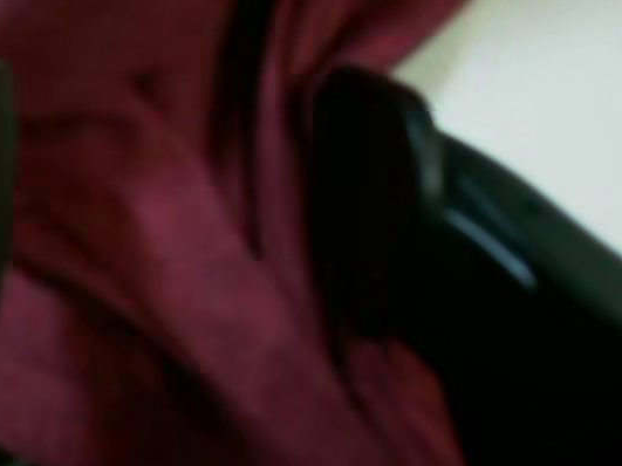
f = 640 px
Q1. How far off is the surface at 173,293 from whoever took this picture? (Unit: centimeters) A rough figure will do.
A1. 11 centimeters

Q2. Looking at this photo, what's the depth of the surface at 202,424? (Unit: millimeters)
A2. 117 millimeters

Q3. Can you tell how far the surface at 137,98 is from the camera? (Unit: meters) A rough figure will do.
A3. 0.11 meters

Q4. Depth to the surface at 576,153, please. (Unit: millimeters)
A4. 124 millimeters

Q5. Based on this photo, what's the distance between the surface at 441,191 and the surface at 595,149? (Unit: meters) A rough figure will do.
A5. 0.05 meters

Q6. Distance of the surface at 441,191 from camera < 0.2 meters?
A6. yes

